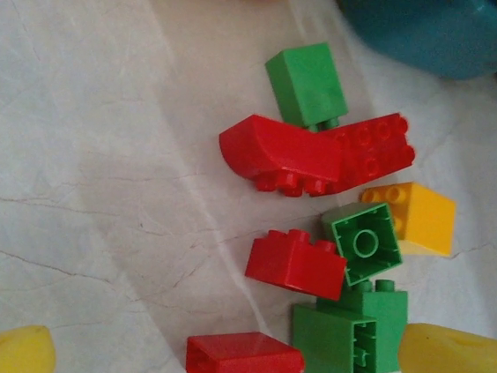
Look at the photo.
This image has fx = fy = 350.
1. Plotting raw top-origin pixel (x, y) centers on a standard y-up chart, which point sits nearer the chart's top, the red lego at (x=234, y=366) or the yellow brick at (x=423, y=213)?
the red lego
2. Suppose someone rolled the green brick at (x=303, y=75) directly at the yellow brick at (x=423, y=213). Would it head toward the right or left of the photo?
right
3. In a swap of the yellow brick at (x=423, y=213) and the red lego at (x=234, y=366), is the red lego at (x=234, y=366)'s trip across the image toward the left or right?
right
